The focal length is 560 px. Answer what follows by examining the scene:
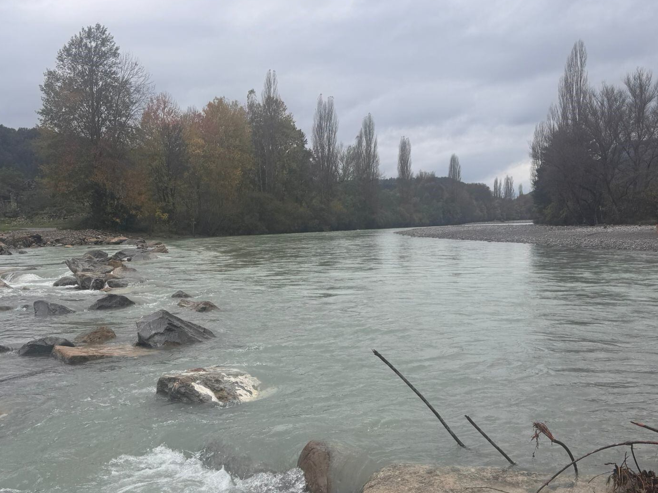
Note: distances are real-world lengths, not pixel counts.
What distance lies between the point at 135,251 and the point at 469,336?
69.4 ft

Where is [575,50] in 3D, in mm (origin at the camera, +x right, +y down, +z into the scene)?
(21367, -16947, 47323)

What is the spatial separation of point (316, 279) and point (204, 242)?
2393 cm

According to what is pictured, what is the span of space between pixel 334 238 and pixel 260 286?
97.9ft

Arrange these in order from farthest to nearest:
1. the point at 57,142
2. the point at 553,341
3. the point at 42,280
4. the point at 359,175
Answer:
the point at 359,175
the point at 57,142
the point at 42,280
the point at 553,341

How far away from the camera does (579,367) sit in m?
5.85

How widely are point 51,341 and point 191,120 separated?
42331mm

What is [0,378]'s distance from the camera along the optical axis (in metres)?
6.13

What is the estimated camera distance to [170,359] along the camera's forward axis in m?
6.79

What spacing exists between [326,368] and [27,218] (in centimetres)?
4328

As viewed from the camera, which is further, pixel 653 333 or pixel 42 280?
pixel 42 280

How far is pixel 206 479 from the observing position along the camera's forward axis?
3.73 metres

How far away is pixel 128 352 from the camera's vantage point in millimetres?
7070

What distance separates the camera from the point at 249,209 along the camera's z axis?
50676mm

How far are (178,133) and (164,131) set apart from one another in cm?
101

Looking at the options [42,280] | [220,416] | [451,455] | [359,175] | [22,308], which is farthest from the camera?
[359,175]

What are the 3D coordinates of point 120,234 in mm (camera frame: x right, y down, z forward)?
(-13843, -731, 38708)

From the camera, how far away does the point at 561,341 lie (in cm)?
709

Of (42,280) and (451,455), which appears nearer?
(451,455)

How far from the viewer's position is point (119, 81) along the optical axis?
37348 mm

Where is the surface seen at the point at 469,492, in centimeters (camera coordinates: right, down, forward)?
(81, 142, 309)

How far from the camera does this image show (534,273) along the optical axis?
1560cm

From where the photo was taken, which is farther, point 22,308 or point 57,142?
point 57,142
